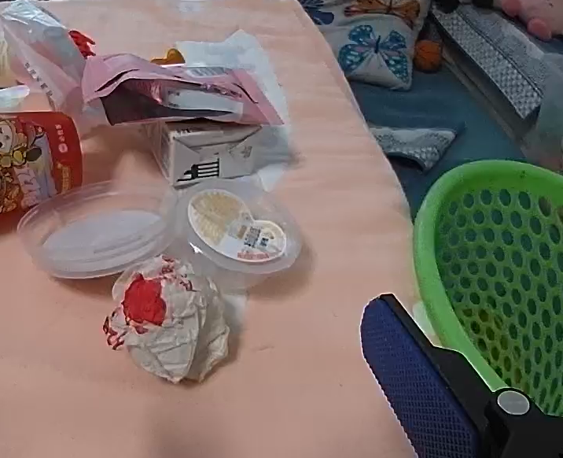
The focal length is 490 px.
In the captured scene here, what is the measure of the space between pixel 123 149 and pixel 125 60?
8.3cm

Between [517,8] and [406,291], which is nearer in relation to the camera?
[406,291]

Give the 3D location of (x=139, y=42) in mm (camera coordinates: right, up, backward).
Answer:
(-154, 209, -497)

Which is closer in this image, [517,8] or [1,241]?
[1,241]

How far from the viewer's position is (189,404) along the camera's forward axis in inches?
8.52

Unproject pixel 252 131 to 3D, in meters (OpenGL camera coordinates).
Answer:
(-0.019, 0.066, -0.325)

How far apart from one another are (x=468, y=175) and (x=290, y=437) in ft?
0.821

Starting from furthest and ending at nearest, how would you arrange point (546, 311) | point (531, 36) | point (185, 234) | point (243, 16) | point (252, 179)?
point (531, 36) → point (243, 16) → point (546, 311) → point (252, 179) → point (185, 234)

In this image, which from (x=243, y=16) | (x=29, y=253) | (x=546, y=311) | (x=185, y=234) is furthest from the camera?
(x=243, y=16)

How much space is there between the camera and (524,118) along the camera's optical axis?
3.064ft

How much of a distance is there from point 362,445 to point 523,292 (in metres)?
0.316

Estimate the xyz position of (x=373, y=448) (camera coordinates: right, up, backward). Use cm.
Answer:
(4.8, -10.3, -21.2)

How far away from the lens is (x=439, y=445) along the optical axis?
82mm

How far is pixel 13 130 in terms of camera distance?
252mm

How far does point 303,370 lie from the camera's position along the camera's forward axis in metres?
0.239

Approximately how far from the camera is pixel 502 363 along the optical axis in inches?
19.30

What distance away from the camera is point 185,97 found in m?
0.290

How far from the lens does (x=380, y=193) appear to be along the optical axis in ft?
1.141

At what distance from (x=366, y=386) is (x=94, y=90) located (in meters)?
0.232

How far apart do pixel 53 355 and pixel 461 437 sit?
8.12 inches

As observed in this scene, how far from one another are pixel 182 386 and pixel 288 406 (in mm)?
52

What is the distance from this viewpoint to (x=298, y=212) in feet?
1.064

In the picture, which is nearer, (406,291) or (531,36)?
(406,291)
